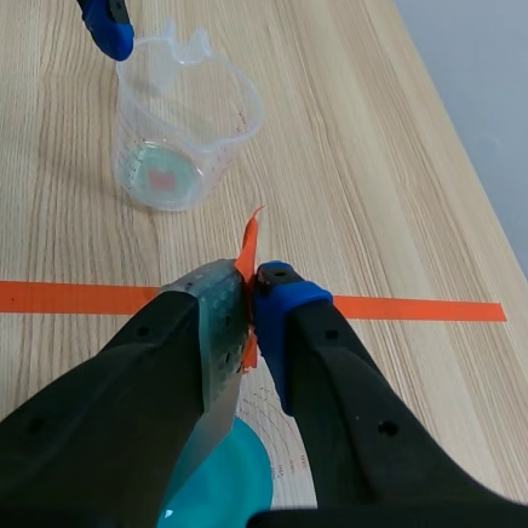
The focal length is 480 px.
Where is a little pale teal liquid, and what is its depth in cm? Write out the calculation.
Pixel: (164, 178)
Endpoints: (128, 165), (199, 189)
Apparent span = √((199 − 128)² + (189 − 165)²) = 75 px
Real span ≈ 4.8 cm
Depth = focal length × real span ÷ apparent span = 480 × 4.8 ÷ 75 = 30.7 cm
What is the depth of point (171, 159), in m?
0.286
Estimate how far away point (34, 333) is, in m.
0.264
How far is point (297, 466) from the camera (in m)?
0.294
